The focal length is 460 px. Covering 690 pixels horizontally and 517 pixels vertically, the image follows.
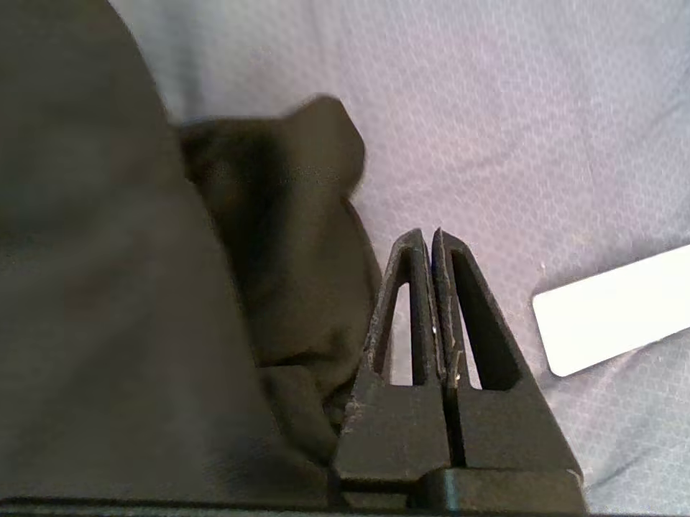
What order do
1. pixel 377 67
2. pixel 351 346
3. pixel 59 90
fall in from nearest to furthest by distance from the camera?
pixel 59 90 → pixel 351 346 → pixel 377 67

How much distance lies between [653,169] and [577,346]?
129 mm

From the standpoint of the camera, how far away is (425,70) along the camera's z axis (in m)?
0.260

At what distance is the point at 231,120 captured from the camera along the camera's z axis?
21.6 cm

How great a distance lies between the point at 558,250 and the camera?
0.262 m

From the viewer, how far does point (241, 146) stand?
0.681ft

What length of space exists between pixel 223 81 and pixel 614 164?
235mm

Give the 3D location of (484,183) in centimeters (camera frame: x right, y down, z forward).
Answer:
(8.1, -4.3, 26.0)

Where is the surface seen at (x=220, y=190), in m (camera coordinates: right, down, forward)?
(-0.054, -0.030, 0.208)

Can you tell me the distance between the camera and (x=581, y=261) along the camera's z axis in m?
0.264

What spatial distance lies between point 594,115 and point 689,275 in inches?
4.64

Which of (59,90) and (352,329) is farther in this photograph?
(352,329)

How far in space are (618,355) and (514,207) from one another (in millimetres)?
107

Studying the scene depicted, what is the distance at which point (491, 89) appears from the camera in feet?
0.879

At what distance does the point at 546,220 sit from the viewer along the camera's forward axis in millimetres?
264

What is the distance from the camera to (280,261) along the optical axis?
0.188m

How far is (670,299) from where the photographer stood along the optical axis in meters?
0.267

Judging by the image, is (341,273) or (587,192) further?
(587,192)

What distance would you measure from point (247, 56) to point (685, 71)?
0.943 feet

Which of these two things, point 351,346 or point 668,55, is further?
point 668,55

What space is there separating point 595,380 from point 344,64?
0.745ft

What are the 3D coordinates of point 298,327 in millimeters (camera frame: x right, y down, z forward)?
(-18, 27, 188)

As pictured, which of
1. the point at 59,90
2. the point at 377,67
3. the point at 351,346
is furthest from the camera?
the point at 377,67
